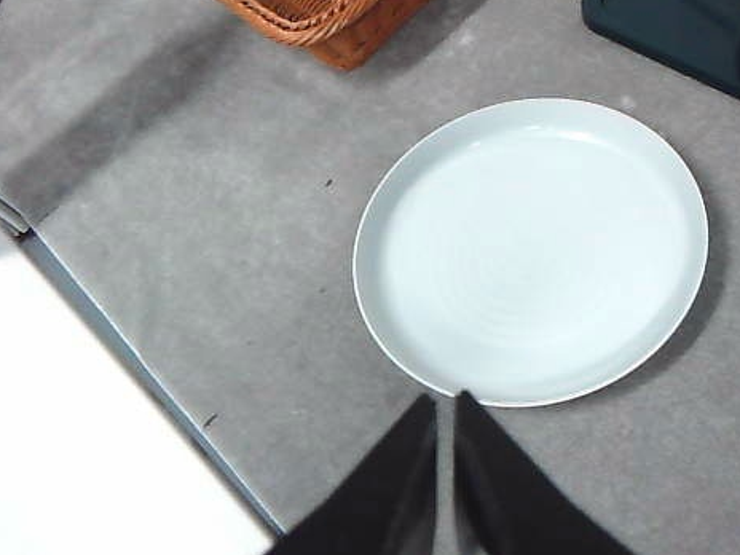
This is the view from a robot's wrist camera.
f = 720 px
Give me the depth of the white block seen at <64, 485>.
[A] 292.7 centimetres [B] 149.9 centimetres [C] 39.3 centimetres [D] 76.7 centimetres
C
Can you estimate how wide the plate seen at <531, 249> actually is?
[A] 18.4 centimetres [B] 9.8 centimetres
A
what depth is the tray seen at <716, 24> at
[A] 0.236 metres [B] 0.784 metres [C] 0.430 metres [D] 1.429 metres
C
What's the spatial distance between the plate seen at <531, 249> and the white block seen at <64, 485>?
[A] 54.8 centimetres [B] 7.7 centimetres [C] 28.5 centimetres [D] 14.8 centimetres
C
